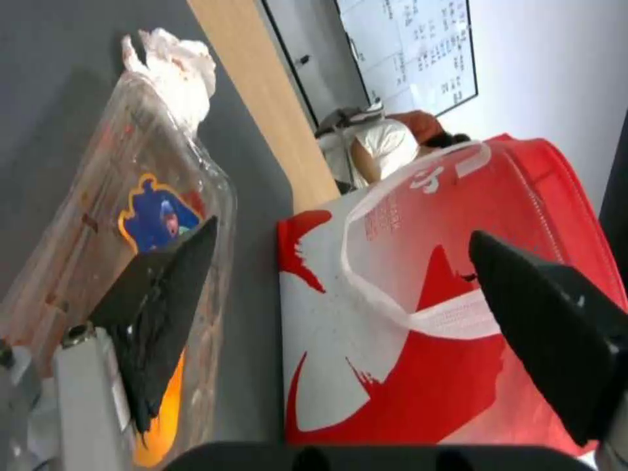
**Please tell me the depth of the crumpled tissue seen at (x=175, y=63) as seen from the camera. A rough figure will do.**
239 mm.

**Estimate the distance between the camera and the spot at pixel (x=176, y=297). A rough figure will do.**
91 mm.

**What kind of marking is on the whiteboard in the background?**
Dark handwriting

**Are the camera and the spot at pixel (x=525, y=50) less than 5200 mm apart?**
Yes.

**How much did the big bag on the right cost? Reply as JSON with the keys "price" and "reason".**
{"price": null, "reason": "The photo doesn't show what the bag cost, so I can't tell."}

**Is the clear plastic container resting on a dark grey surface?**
Yes, it is.

**Okay, the spot at pixel (x=597, y=62) versus the spot at pixel (x=329, y=400): which one's closer to the camera?**
The spot at pixel (x=329, y=400).

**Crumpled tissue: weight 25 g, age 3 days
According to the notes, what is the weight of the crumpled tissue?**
25 g

